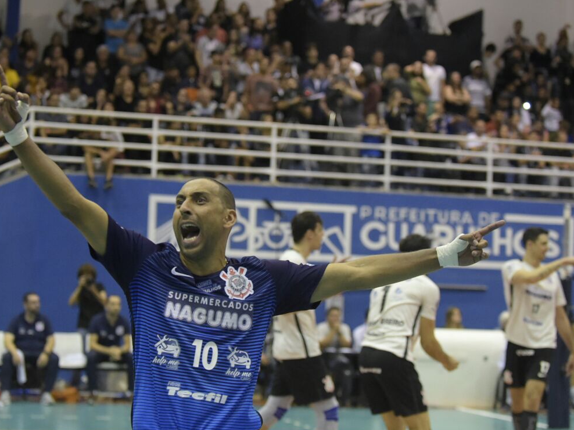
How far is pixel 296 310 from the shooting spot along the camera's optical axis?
4552 millimetres

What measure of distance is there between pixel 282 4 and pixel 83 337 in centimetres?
1013

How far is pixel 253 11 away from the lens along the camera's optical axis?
77.2 feet

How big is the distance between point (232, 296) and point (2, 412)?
9682 mm

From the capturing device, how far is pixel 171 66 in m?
19.1

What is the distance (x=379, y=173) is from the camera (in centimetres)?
1879

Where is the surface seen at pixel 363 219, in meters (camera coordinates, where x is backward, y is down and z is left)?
(-17.94, 0.09, -1.44)

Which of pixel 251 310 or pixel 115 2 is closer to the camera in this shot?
pixel 251 310

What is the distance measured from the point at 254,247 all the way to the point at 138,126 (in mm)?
3248

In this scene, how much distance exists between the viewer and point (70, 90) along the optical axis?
18.1 meters

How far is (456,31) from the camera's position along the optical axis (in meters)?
23.9

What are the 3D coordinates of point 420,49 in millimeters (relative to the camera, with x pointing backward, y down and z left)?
(-22454, -3894, -3148)

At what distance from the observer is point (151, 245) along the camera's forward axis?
14.4 ft

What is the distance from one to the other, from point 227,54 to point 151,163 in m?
3.62

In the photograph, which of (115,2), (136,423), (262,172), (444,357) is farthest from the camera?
(115,2)

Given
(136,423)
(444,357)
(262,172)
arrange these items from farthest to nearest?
(262,172)
(444,357)
(136,423)

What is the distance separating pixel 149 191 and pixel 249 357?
12.9 metres

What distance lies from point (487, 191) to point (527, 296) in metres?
9.25

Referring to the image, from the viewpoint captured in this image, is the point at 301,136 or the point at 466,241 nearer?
the point at 466,241

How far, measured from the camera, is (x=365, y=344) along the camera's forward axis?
828cm

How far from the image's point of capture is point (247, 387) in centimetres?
426

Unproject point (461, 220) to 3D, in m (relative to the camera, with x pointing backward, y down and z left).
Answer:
(-18.34, 0.10, -3.35)

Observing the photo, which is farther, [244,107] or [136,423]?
[244,107]
